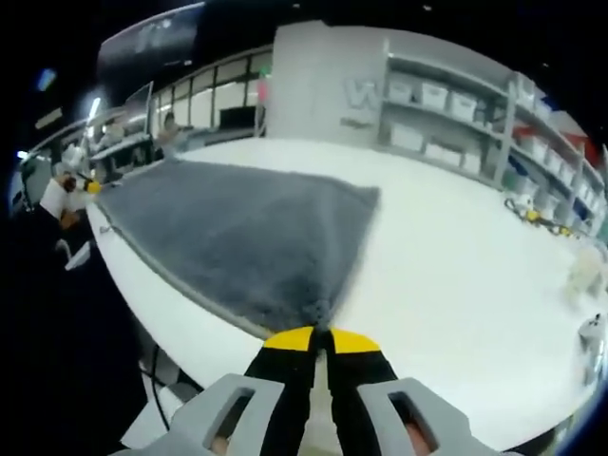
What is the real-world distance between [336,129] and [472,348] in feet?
9.559

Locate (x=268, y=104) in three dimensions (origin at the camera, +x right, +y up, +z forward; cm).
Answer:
(-73.9, 199.1, 250.8)

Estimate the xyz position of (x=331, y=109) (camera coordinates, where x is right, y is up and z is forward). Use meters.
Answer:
(0.192, 1.779, 2.417)

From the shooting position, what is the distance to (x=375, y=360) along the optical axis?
7.2 centimetres

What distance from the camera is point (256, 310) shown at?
129mm

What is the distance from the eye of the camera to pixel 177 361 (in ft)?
0.278

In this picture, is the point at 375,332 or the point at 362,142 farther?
the point at 362,142

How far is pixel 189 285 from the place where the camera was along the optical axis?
138 millimetres

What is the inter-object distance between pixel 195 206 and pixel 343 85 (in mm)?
2858

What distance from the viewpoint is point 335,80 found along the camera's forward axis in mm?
2161

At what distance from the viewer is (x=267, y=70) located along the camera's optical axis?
107.78 inches

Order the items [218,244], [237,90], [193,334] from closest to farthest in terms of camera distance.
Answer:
[193,334], [218,244], [237,90]

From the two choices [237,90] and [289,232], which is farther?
[237,90]

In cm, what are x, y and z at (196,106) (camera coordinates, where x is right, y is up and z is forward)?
(-303.1, 325.3, 357.5)

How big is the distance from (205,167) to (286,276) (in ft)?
1.393

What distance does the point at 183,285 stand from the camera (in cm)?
13.7

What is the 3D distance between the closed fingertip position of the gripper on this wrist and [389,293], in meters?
0.057

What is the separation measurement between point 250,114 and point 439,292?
387.3 centimetres

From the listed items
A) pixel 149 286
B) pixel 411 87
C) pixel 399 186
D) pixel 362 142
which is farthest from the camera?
pixel 362 142

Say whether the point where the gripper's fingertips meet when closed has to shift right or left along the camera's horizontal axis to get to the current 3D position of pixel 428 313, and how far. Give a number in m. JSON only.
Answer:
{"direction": "right", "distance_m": 0.079}

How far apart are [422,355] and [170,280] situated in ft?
0.674

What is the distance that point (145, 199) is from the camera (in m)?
0.268

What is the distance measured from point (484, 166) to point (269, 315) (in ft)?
9.829

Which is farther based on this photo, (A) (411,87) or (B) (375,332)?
(A) (411,87)

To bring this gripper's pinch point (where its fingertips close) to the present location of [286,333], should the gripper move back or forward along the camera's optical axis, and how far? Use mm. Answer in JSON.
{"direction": "back", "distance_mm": 34}

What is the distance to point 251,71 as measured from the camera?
2.846 meters

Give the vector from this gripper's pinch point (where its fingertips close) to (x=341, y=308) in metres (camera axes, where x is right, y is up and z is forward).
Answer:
(0.006, 0.003, 0.012)
